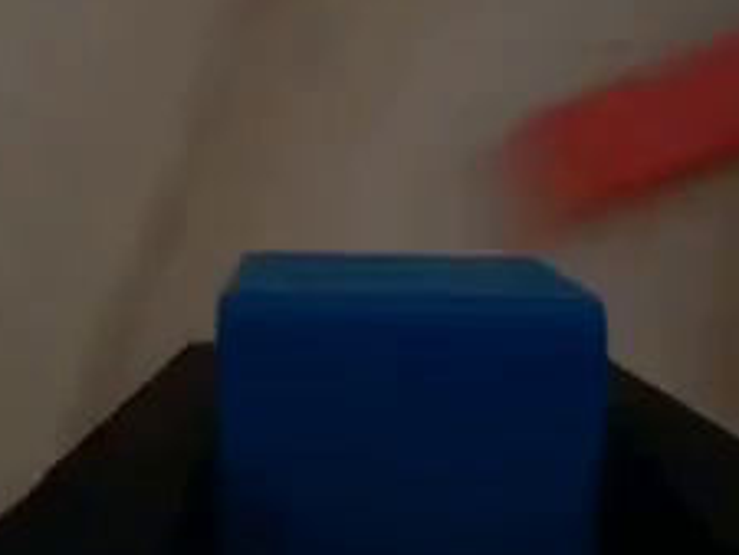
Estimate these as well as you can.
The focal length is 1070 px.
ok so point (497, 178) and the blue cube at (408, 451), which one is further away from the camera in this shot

Point (497, 178)

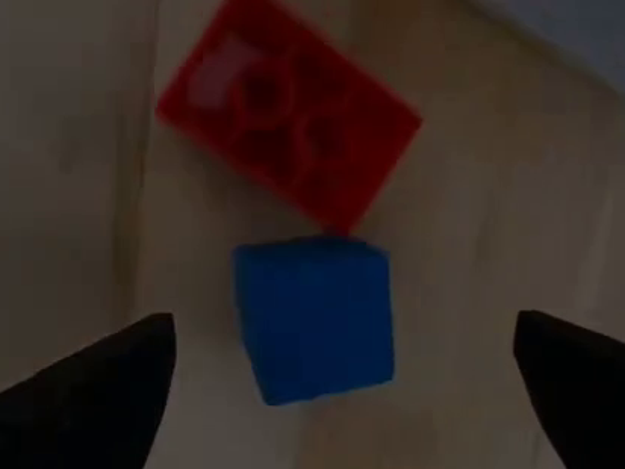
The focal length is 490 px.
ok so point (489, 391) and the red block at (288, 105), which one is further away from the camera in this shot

Point (489, 391)

